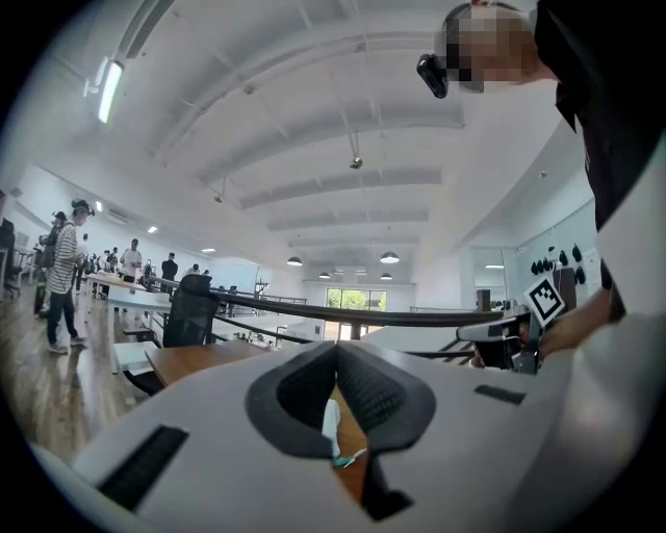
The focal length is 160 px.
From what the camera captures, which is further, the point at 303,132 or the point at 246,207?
the point at 246,207

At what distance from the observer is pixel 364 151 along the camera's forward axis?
8.204 feet

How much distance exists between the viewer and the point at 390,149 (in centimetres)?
237.5

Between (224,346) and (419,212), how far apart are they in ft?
16.403

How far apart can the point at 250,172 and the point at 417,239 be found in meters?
5.396

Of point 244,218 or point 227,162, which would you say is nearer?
point 227,162

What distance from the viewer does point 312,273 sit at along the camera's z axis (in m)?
6.314

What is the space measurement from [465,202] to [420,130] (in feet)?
4.440

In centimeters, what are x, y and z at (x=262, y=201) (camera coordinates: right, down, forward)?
(-195.2, -174.0, 397.7)

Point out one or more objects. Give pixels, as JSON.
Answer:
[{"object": "pouch", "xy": [330, 428]}]

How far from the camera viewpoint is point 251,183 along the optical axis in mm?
3390

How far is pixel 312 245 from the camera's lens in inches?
233.42

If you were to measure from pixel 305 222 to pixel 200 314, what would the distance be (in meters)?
4.387

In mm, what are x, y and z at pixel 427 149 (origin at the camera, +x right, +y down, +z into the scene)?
(1723, -2093, 2217)

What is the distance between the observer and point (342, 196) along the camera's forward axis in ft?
12.354

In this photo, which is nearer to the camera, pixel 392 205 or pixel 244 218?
pixel 392 205

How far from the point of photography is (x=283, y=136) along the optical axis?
220.4 centimetres

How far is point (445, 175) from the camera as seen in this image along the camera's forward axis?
2.613m
